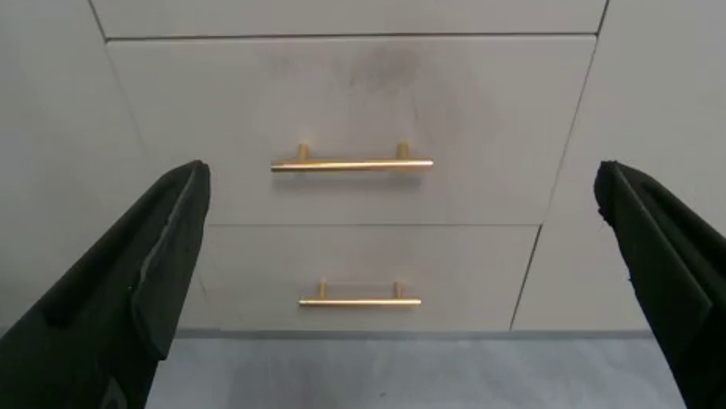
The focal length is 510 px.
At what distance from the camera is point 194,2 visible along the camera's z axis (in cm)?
39.1

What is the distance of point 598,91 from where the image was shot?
447 millimetres

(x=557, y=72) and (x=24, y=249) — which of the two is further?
(x=24, y=249)

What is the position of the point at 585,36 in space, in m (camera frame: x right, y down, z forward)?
(0.182, -0.137, 0.408)

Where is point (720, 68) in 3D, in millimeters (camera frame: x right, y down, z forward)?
(307, -117, 428)

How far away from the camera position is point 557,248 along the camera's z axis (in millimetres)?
610

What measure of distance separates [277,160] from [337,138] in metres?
0.069

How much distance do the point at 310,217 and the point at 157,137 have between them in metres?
0.179

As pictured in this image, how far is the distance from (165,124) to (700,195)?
558 millimetres

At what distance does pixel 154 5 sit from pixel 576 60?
346 millimetres

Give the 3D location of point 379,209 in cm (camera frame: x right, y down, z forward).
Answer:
(1.8, 0.5, 56.0)

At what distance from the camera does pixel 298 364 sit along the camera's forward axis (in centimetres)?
74.2

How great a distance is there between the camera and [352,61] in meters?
0.425

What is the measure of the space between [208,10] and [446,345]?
560 millimetres

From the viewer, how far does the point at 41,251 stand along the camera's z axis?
0.624 m

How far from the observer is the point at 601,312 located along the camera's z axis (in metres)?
0.723

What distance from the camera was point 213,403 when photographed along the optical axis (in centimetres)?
71.2

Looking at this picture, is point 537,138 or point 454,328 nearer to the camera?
point 537,138

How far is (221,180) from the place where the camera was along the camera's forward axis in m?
0.533

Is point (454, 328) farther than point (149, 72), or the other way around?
point (454, 328)

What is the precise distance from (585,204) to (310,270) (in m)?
0.332
